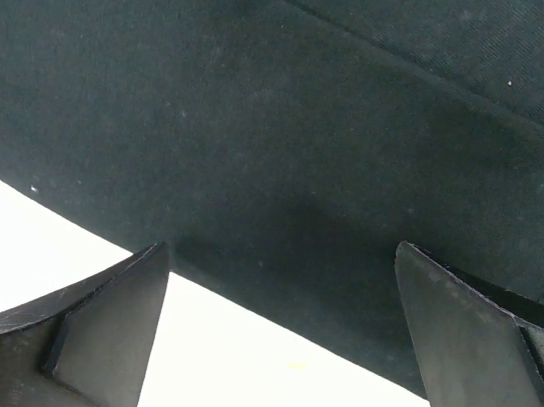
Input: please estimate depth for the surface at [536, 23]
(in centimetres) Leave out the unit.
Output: 10.5
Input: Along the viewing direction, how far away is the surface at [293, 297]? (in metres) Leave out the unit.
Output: 0.165
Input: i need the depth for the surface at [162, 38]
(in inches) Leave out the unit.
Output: 5.2
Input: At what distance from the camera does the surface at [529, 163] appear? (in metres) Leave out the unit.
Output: 0.120
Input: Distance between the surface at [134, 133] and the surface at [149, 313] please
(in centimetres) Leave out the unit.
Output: 6.7
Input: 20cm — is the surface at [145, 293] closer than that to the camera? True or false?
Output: true
